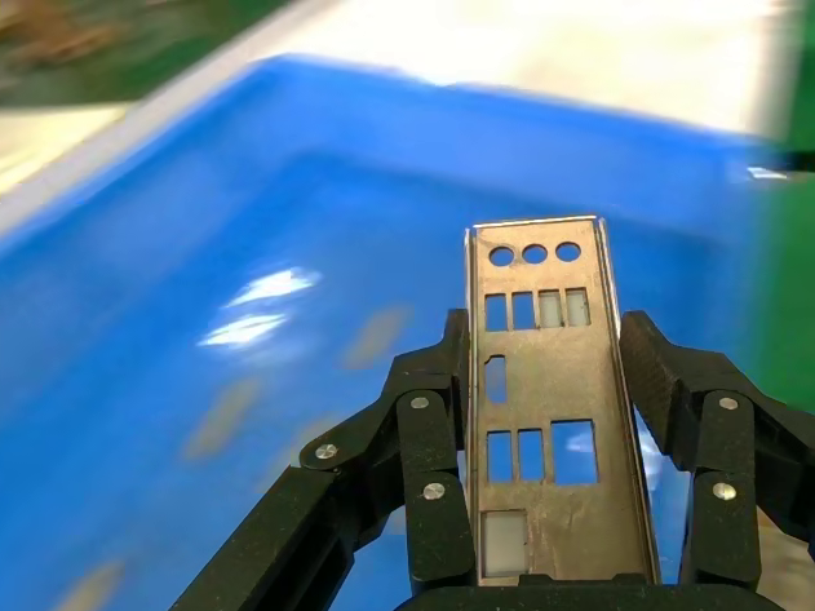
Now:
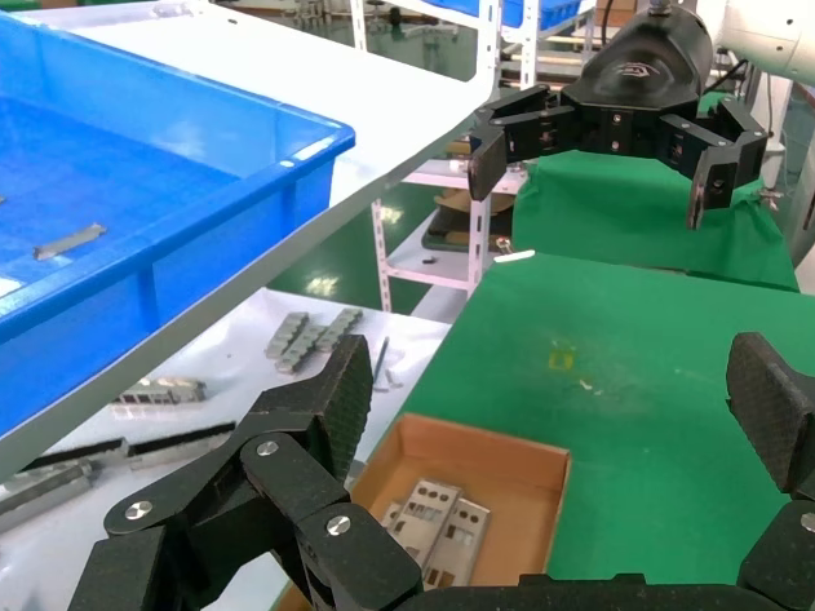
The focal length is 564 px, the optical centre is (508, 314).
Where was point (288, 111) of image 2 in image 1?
[674, 131]
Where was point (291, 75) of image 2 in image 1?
[547, 25]
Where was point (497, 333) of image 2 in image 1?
[794, 293]
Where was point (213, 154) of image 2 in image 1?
[564, 187]
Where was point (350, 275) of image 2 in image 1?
hidden
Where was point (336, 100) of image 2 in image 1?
[613, 50]
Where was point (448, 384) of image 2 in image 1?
[761, 367]
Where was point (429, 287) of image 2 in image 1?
hidden
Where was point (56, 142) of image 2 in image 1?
[396, 204]
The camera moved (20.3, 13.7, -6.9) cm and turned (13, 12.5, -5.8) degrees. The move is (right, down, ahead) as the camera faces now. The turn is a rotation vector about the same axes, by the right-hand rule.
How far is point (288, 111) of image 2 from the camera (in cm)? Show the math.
In image 1: (674, 131)
Lens distortion: small
Corrected for the turn = (674, 131) rotated by (-13, -12.5, 5.8) degrees = (552, 280)
Parallax in x = 552 - 288 = 264 px
Pixels from centre = 552 - 508 = 44 px
Depth = (focal length * move right - pixels from centre * move ahead) / parallax = (564 * 20.3 - 44 * (-6.9)) / 264 = (11449.2 - (-303.6)) / 264 = 11752.8 / 264 = 44.5 cm
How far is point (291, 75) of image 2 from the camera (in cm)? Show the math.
In image 1: (547, 25)
Lens distortion: small
Corrected for the turn = (547, 25) rotated by (-13, -12.5, 5.8) degrees = (446, 170)
Parallax in x = 446 - 291 = 155 px
Pixels from centre = 446 - 508 = -62 px
Depth = (focal length * move right - pixels from centre * move ahead) / parallax = (564 * 20.3 - (-62) * (-6.9)) / 155 = (11449.2 - 427.8) / 155 = 11021.4 / 155 = 71.1 cm
